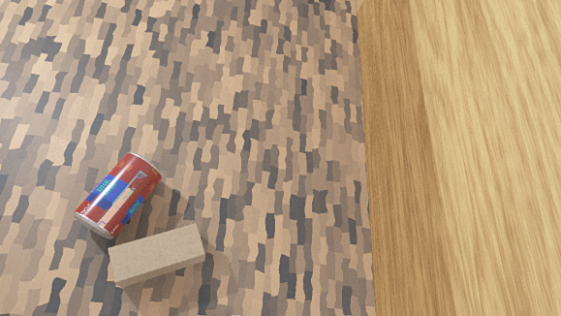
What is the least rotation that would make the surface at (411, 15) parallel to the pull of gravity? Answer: 0 deg
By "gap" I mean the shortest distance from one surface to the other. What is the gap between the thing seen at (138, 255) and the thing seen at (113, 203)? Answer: 1.9 centimetres
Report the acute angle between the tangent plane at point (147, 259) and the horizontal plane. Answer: 0 deg
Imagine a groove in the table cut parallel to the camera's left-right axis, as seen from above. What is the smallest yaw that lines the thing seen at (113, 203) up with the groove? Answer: 62 deg
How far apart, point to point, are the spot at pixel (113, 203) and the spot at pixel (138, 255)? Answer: 8.3 centimetres
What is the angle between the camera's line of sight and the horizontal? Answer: 61 deg
